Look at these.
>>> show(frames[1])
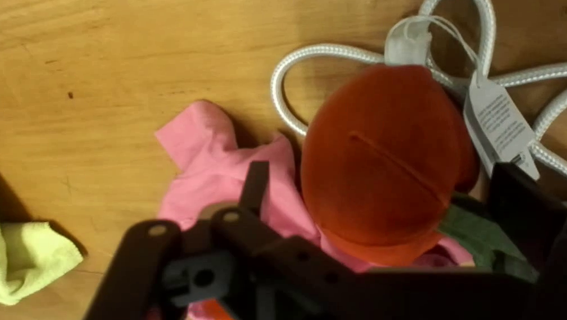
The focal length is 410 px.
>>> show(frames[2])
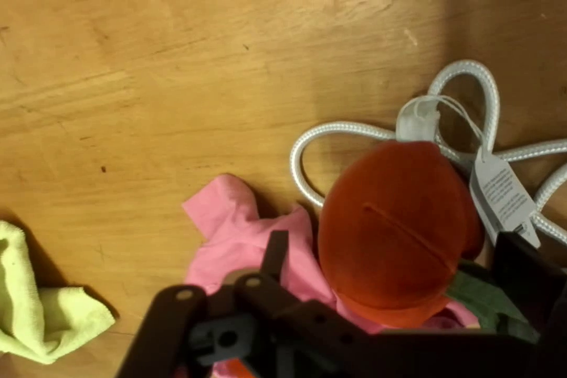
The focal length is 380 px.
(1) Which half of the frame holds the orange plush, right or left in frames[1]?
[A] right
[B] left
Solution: [A]
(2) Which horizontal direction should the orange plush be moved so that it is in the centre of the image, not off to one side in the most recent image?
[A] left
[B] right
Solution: [A]
